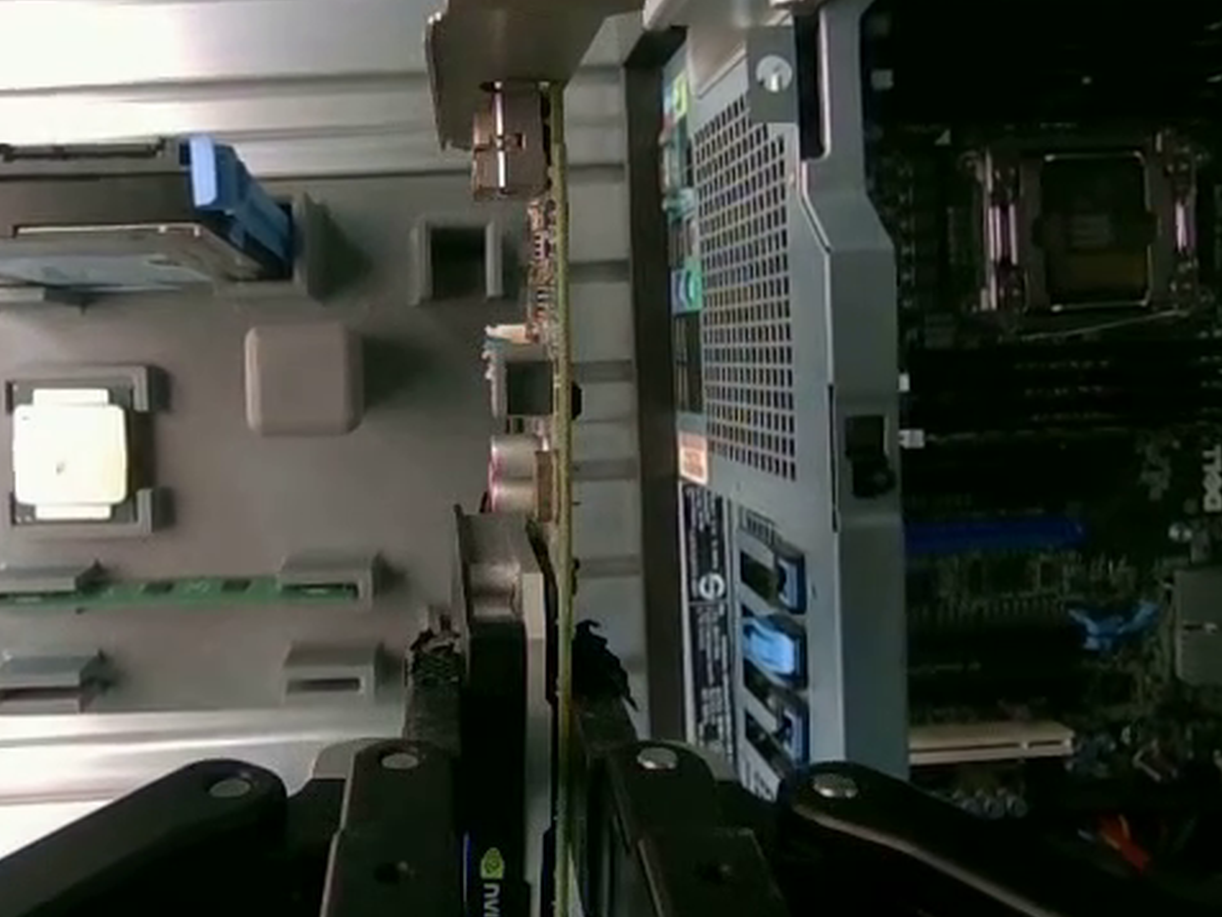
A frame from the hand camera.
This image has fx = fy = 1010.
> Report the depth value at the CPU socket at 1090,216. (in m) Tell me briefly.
The CPU socket at 1090,216 lies at roughly 0.39 m from the camera.
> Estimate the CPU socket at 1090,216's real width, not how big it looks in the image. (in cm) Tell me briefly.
From the image, the width of the CPU socket at 1090,216 is estimated at 8 cm.
